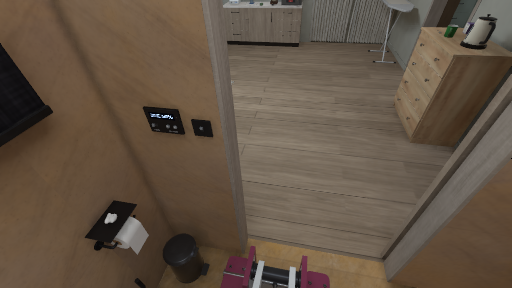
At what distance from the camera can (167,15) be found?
0.675m

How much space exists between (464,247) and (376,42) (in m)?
4.701

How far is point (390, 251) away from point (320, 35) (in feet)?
14.905

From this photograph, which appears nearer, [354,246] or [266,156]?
[354,246]

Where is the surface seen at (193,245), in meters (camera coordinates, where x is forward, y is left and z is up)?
(1.409, 0.381, -0.619)

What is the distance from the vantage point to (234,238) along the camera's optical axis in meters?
1.524

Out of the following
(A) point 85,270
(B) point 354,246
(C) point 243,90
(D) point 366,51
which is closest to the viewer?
(A) point 85,270

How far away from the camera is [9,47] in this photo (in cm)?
62.2

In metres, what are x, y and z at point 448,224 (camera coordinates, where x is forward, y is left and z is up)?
(1.019, -0.849, -0.355)

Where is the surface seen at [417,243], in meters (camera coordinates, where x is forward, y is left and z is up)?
(1.197, -0.837, -0.516)

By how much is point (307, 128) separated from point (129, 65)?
7.208 feet

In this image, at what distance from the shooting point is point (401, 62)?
396.4 centimetres

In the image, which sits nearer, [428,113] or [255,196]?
[255,196]

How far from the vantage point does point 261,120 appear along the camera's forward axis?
9.479 ft

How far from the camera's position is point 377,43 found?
4.829m

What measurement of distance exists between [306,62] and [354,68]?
0.833 metres

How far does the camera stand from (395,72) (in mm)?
3798

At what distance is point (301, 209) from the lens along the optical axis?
1.914m

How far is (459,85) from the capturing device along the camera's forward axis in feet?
6.623

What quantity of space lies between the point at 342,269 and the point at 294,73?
3.094 metres

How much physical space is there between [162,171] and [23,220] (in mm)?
547

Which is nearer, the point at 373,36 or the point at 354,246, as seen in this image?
the point at 354,246

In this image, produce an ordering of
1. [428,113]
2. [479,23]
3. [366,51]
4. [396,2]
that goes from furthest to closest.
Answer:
1. [366,51]
2. [396,2]
3. [428,113]
4. [479,23]
